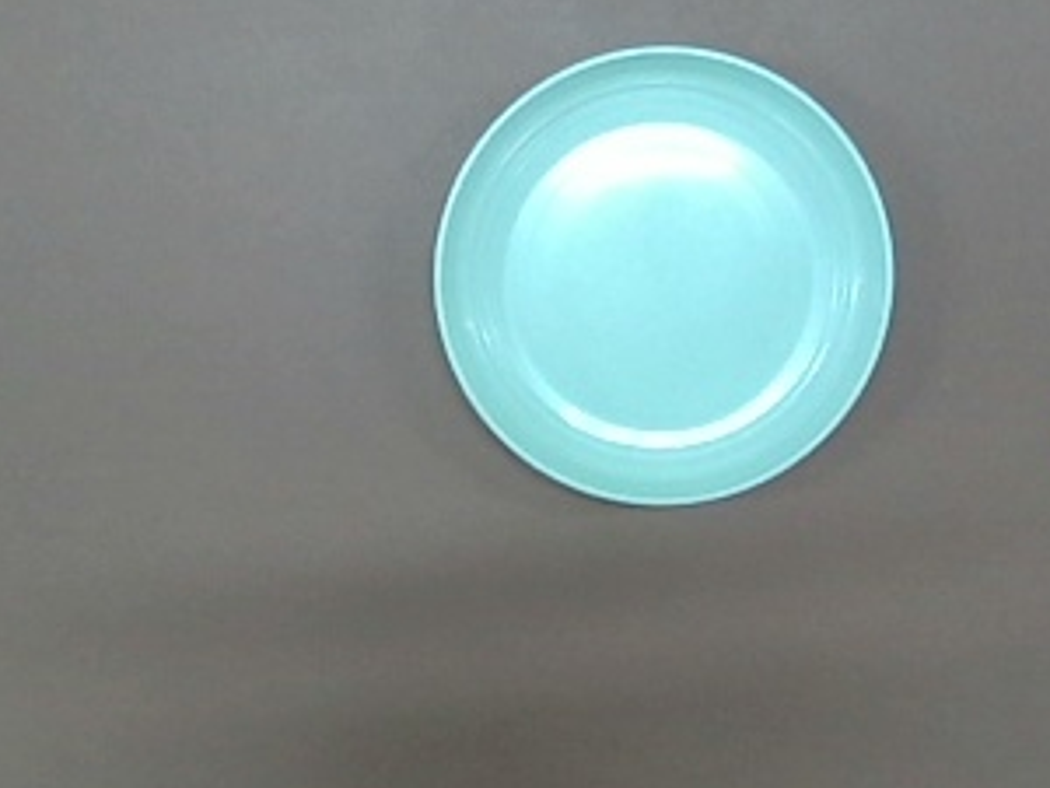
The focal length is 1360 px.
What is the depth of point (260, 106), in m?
0.600
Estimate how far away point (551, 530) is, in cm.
62.0
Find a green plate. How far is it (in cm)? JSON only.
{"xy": [659, 281], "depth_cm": 60.2}
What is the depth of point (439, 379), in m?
0.613
